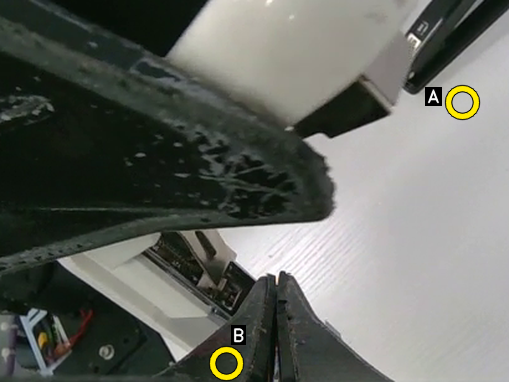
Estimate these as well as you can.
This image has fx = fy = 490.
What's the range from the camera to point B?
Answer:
8.2 cm.
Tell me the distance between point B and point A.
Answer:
37.8 cm.
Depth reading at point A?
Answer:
39.9 cm.
